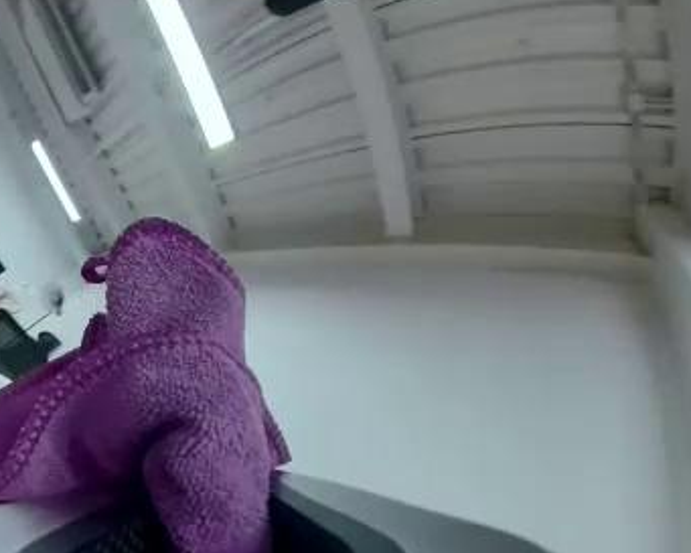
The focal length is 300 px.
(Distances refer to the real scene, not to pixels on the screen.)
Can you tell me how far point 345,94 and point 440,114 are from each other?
0.548 metres

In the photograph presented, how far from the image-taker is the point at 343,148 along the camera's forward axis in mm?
1985

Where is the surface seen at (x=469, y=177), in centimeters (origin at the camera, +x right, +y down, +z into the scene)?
(70.3, -54.9, 179.5)

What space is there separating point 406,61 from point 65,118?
352.3cm

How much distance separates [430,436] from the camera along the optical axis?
0.908m

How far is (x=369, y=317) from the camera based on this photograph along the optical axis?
4.866 feet

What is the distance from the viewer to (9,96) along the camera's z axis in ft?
7.280

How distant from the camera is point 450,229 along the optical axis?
178.6cm

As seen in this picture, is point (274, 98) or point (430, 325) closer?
point (430, 325)

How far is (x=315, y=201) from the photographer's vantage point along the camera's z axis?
2.259 m

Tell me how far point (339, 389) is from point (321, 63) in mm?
1789

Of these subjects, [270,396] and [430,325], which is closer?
[270,396]

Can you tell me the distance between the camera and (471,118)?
163.5cm

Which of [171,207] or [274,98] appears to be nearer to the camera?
[274,98]

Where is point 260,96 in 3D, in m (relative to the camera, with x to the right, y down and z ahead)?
(-0.495, -1.249, 1.954)

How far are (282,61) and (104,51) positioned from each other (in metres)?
1.967

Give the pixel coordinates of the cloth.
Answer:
(157, 442)

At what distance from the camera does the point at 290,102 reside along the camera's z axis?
1922 mm
